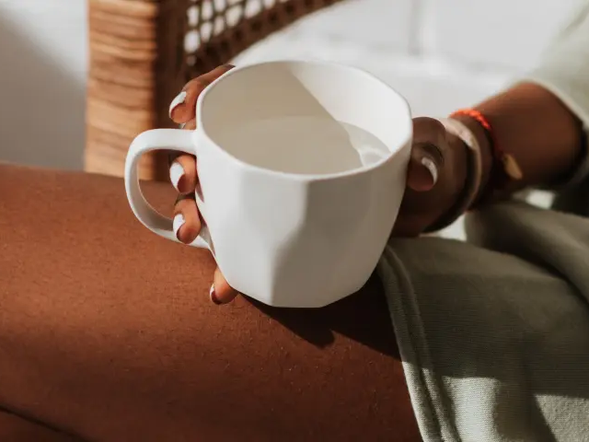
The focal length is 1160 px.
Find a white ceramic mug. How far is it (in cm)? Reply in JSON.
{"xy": [280, 202], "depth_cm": 45.6}
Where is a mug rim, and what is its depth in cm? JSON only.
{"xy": [308, 175], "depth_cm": 44.9}
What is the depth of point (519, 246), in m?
0.644
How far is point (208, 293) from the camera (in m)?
0.553
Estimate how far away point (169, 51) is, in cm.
68.2
